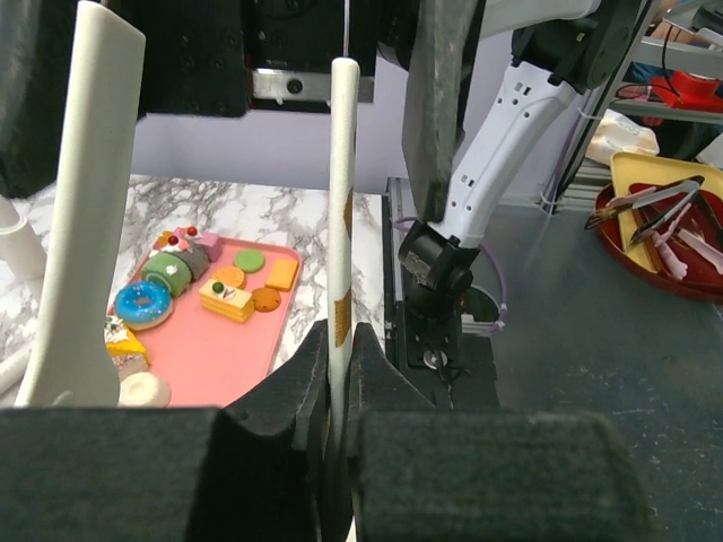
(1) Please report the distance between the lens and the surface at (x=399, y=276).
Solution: 0.657 m
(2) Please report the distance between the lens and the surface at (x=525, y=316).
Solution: 0.637 m
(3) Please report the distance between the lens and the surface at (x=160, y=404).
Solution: 0.481 m
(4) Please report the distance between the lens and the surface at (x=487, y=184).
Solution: 0.470 m
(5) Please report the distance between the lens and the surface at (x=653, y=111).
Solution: 1.150 m
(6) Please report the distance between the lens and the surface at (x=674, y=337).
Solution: 0.636 m
